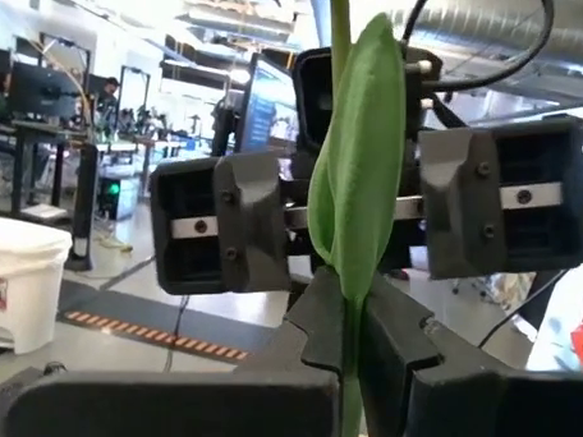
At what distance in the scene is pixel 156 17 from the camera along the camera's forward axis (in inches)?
196.83

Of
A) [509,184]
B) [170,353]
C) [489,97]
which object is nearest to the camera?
[509,184]

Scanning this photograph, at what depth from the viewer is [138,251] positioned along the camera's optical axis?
12.693 feet

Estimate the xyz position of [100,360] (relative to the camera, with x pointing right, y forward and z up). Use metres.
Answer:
(-0.991, 2.174, -0.741)

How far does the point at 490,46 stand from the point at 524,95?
0.942m

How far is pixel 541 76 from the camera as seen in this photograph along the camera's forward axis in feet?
13.959

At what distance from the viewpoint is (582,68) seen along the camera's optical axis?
3610mm

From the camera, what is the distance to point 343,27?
8.9 centimetres

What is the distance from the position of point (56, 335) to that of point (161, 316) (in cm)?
62.3

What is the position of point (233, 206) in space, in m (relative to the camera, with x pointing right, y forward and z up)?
(-0.025, 0.178, 0.005)

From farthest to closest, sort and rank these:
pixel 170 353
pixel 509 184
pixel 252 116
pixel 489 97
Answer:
pixel 489 97 → pixel 170 353 → pixel 252 116 → pixel 509 184

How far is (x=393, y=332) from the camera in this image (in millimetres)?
70

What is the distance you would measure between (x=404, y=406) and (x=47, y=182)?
15.763 ft

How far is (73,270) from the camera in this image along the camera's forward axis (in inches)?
126.60

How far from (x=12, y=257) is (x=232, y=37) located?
13.076 feet

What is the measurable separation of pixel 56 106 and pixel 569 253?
14.296 feet

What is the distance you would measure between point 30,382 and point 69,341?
1310 millimetres

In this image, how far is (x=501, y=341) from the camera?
3265 mm

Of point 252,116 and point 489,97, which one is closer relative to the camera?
point 252,116

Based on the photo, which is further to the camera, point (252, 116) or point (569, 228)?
point (252, 116)

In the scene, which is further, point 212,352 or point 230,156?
point 212,352

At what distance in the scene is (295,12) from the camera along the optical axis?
4.873 m

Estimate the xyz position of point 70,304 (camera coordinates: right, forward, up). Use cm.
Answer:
(-141.2, 269.4, -55.4)
